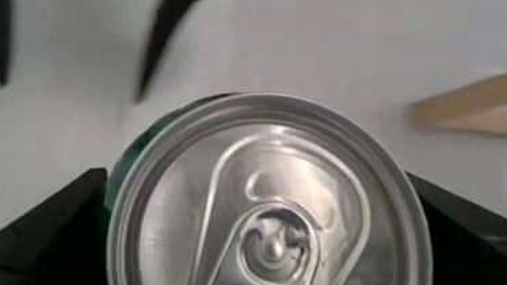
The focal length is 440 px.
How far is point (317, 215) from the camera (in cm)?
8.6
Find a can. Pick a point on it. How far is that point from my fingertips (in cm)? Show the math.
Where the fingertips would meet: pixel (251, 199), depth ≈ 10.9 cm
Can: pixel (270, 250), depth ≈ 8.3 cm
Forward = object depth − fingertip depth = 8.3 − 10.9 = -2.6 cm
Right of the fingertips ≈ 0.1 cm
Down from the fingertips ≈ 0.5 cm
Distance = √(forward² + right² + down²) = √((-2.6)² + 0.1² + 0.5²) = 2.6 cm
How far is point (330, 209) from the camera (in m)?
0.087
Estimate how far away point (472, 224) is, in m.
0.075
